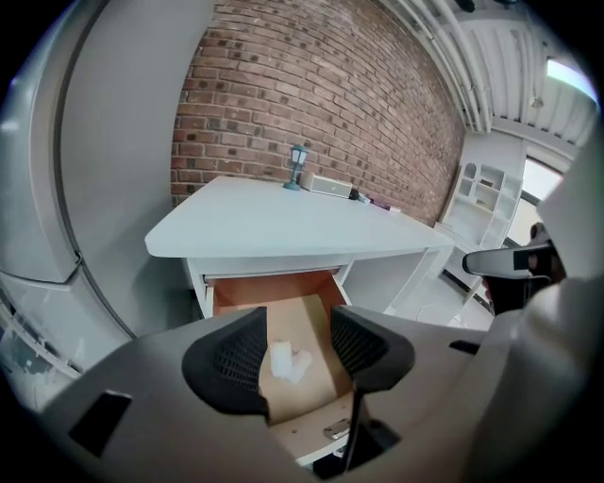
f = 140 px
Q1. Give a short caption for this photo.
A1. Gripper at a desk by a brick wall

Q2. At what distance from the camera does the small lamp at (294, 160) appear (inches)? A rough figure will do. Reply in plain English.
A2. 20 inches.

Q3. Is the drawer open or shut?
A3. Open

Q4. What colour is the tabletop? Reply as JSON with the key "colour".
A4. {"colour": "white"}

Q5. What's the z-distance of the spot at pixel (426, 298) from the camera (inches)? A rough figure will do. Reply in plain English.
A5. The spot at pixel (426, 298) sits about 49 inches away.

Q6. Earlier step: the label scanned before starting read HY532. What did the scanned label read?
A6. HY532

